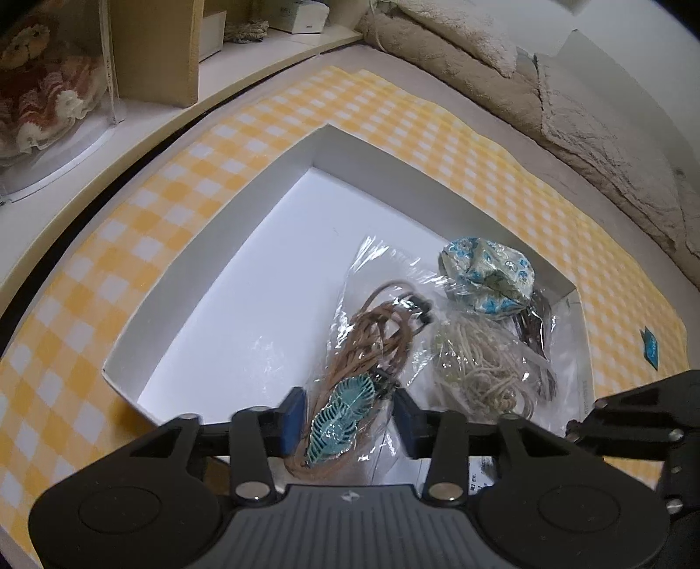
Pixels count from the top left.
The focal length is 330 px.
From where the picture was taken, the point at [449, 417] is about 10 centimeters away.
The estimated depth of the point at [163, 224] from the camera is 21 centimeters.
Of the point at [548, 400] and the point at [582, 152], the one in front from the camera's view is the point at [548, 400].
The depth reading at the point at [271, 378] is 19 centimeters.
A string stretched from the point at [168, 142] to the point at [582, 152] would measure 95 centimeters.
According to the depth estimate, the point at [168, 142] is 26 centimeters from the camera.
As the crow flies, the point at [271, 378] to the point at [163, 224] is 14 centimeters.
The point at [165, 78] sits 22 centimeters from the camera.
